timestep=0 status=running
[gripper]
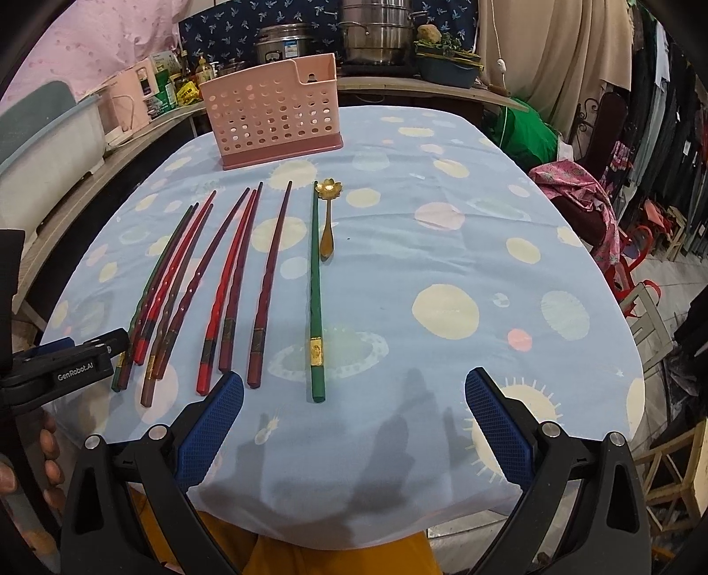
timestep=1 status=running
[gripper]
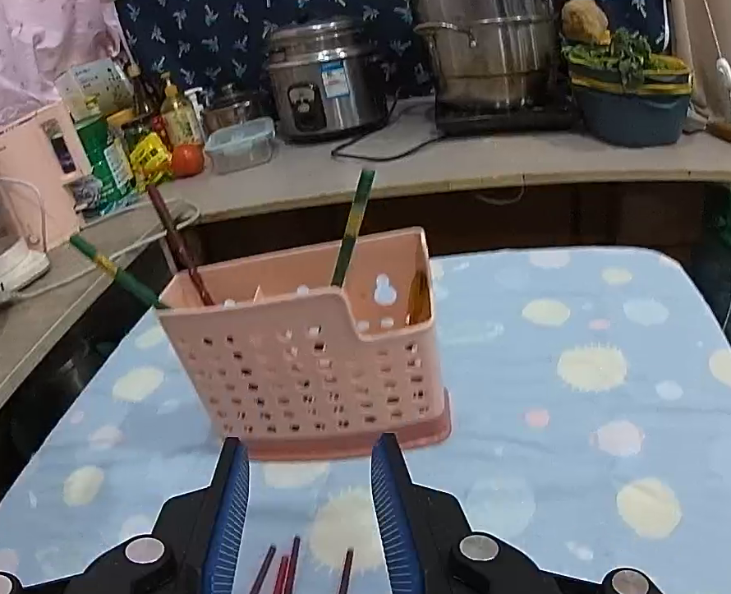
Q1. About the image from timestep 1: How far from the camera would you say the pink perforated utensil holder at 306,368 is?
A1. 33.0 cm

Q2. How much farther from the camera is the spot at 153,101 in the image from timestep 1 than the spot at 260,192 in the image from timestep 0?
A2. 88.6 cm

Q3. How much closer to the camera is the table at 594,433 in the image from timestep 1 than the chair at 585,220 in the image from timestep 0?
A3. 39.0 cm

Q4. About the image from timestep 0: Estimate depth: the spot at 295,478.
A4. 12.1 cm

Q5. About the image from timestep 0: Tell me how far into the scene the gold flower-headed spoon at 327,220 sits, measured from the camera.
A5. 24.5 cm

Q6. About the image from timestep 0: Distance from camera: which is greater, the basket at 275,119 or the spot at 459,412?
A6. the basket at 275,119

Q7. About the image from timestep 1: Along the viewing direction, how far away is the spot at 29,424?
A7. 69.3 cm

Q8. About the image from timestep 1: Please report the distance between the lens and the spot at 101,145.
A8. 88.4 cm

